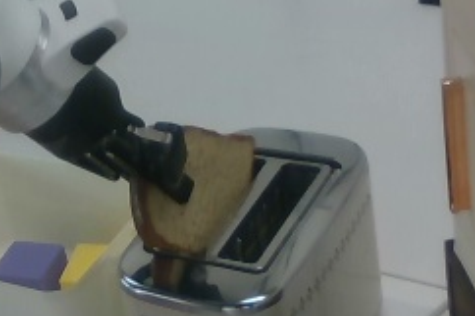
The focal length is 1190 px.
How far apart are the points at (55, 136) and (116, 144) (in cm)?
6.0
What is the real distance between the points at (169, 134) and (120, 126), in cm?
3.8
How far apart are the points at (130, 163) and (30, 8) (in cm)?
16.3
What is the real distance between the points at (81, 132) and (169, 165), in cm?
8.2
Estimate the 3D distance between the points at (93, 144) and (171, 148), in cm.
6.0
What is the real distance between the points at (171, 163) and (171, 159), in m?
0.008
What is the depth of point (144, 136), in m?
0.907
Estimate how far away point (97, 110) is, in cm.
88.2
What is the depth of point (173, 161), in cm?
91.2
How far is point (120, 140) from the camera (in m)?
0.910
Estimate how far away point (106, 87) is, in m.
0.893
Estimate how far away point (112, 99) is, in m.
0.894
